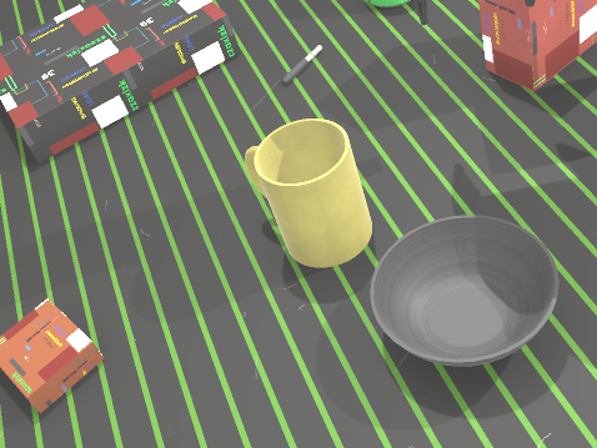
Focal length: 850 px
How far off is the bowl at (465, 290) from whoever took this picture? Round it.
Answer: 29 in.
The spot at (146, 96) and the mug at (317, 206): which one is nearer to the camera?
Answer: The mug at (317, 206).
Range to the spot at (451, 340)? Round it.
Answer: 27 in.
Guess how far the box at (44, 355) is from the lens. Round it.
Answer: 30 in.
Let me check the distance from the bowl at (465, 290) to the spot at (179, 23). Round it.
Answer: 21 in.
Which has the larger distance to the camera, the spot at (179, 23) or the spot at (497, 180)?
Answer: The spot at (179, 23).
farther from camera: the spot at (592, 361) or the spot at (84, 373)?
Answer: The spot at (84, 373).
